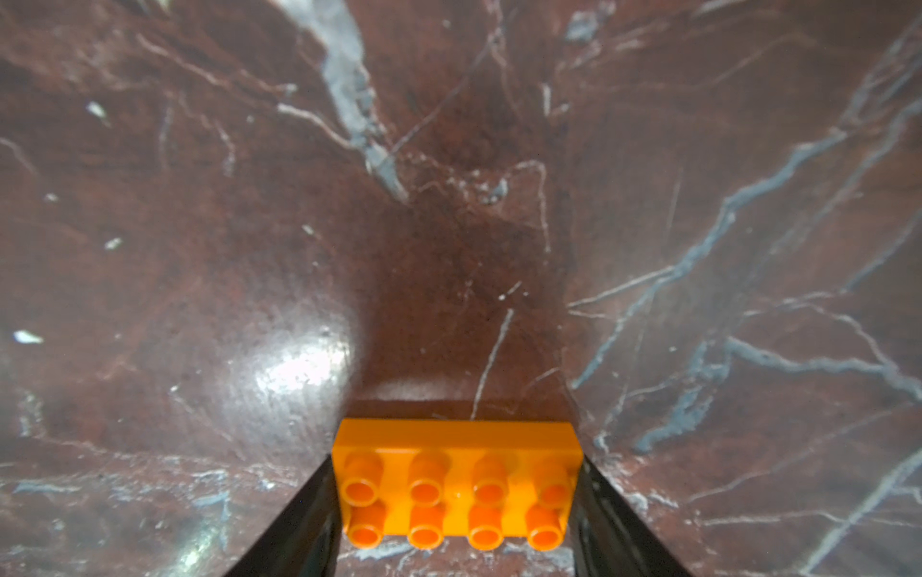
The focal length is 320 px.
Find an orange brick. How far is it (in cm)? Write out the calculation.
Position in the image: (430, 479)
Edge pixels: (337, 483), (573, 487)
Size in the image = √((573 − 337)² + (487 − 483)²) = 236 px
Real size ≈ 6.0 cm
Distance from the camera = focal length × real size / size in the image = 320 × 6.0 / 236 = 8.1 cm
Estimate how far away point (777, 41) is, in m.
0.059
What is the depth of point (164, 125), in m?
0.063
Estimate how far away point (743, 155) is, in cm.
6.6
